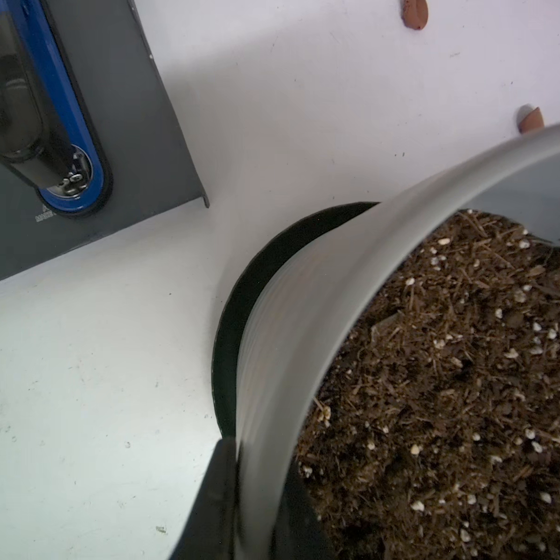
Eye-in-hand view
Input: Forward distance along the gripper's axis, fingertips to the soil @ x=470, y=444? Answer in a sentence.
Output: The gripper's remaining advance to be level with the soil @ x=470, y=444 is 0.041 m.
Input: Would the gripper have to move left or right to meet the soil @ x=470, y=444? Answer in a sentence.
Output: To reach the soil @ x=470, y=444, the hand has to go right.
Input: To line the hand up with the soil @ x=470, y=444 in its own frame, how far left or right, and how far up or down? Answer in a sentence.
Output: The sideways and vertical offset from the gripper's axis to the soil @ x=470, y=444 is 0.107 m right and 0.052 m down.
